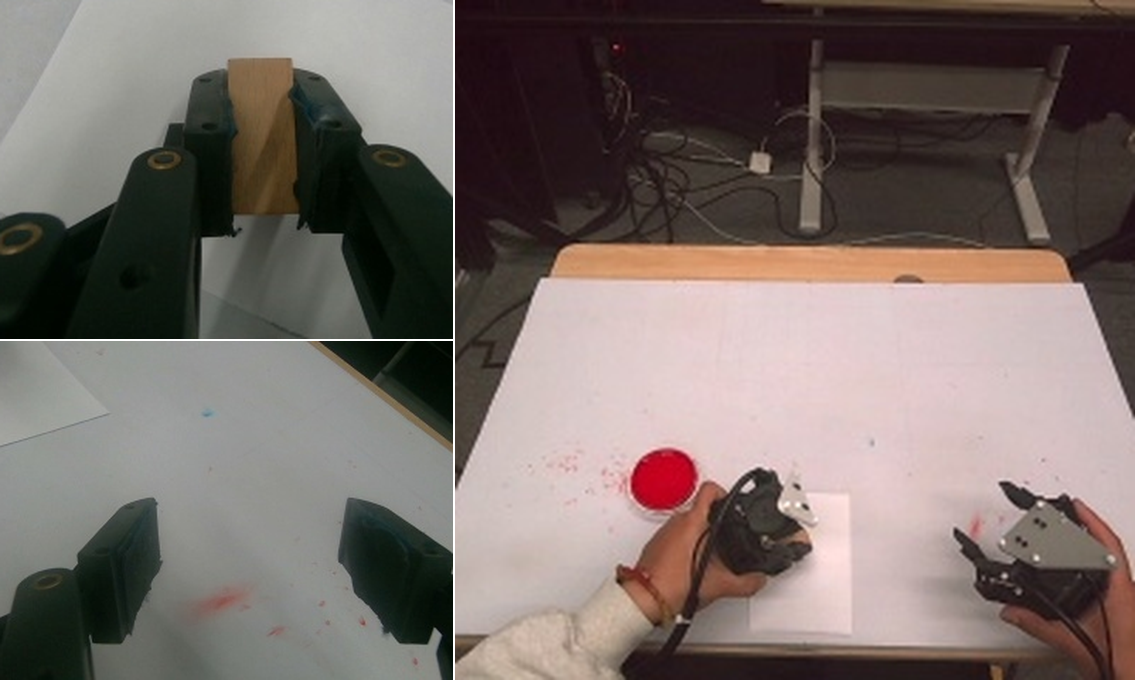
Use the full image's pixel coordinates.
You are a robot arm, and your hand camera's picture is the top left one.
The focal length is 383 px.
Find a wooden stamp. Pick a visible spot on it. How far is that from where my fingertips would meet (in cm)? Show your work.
Where the fingertips would meet: pixel (254, 112), depth ≈ 10.8 cm
Wooden stamp: pixel (264, 136), depth ≈ 9.6 cm
Forward = object depth - fingertip depth = 9.6 - 10.8 = -1.2 cm
Right of the fingertips ≈ 0.2 cm
Down from the fingertips ≈ 0.7 cm
Total distance = √(forward² + right² + down²) = √((-1.2)² + 0.2² + 0.7²) = 1.4 cm
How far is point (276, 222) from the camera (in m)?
0.102
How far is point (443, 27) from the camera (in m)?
0.112
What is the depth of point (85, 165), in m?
0.107
